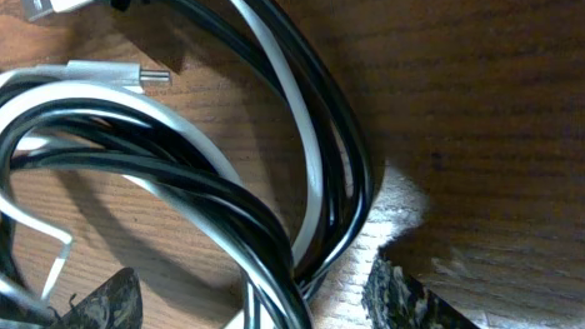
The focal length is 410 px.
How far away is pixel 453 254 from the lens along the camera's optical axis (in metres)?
0.09

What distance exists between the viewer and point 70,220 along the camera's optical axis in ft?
0.50

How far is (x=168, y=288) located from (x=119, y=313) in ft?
0.20

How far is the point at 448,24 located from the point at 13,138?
10.2 centimetres

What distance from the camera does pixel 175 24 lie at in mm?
97

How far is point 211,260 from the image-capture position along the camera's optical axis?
4.82 inches

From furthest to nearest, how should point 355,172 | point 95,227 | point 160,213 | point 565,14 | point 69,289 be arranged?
point 69,289
point 95,227
point 160,213
point 355,172
point 565,14

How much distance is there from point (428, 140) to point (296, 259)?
4.1cm

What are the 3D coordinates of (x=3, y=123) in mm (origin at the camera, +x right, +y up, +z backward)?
(-72, 10, -92)

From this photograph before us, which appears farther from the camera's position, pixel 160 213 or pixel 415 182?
pixel 160 213

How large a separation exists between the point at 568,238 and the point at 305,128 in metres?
0.05

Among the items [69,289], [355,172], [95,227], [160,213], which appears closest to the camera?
[355,172]

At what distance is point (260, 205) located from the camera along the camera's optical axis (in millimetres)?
85

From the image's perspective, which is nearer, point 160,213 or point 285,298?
point 285,298

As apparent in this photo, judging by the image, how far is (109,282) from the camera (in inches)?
3.31

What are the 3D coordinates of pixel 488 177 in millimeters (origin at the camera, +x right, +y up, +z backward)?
(36, -2, -80)

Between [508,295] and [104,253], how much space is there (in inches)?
5.16

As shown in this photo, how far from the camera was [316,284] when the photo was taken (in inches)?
4.03

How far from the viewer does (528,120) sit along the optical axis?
0.242 feet

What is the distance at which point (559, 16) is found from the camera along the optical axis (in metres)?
0.07

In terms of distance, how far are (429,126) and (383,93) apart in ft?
0.04

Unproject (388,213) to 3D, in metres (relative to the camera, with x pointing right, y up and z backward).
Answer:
(0.020, -0.011, -0.091)

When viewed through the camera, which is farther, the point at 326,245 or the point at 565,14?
the point at 326,245
